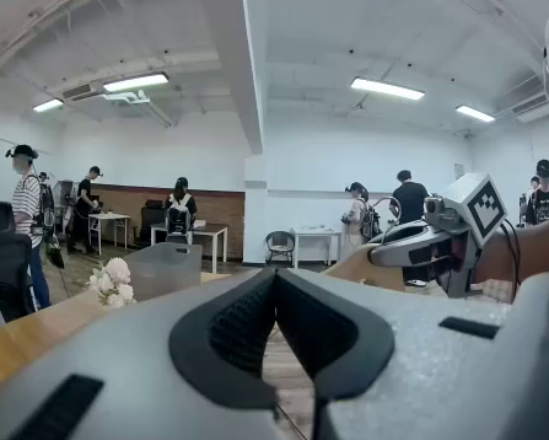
Estimate the distance from the camera to the point at 276,258. (Unit: feet)

Its depth is about 12.0 feet.

What's the length of the vector from the grey container at 163,267 to the point at 184,137 (feet)?

approx 11.9 feet

Find the distance between the point at 316,230 and the camera. (Unit: feet)

Looks like 11.3 feet.

Estimate the camera's range to the grey container at 163,267. (Unit: feet)

I'd say 2.1 feet.

Does the gap between the lens and the point at 206,74 exceed 5 feet?

Yes.

Estimate how far from the lens the point at 380,161 is. (Unit: feet)

The depth is 11.6 feet.

I need to know: is the point at 315,116 nearer the camera than the point at 280,23 is?

No.

